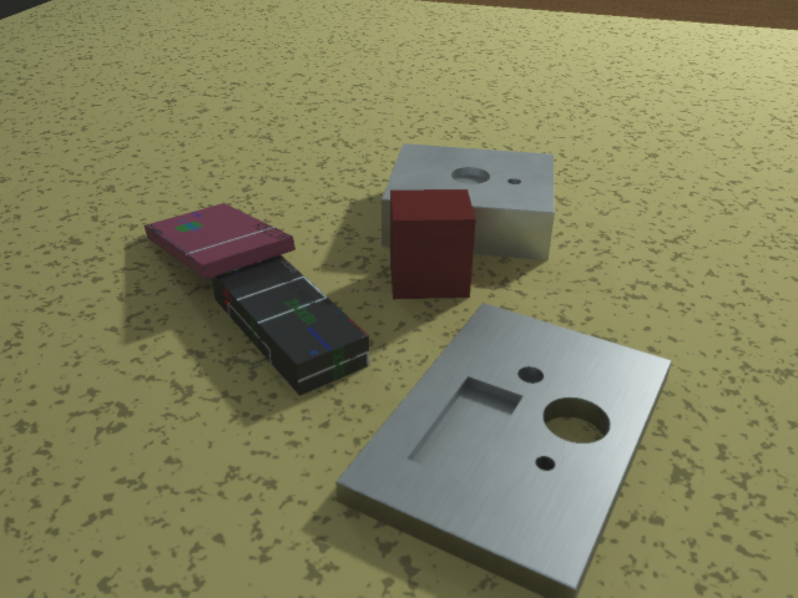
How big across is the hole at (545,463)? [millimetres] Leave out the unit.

9

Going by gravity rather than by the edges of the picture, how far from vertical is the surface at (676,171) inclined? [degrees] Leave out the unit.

90

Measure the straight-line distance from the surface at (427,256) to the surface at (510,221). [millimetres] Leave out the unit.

71

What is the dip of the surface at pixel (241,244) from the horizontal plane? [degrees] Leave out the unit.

12

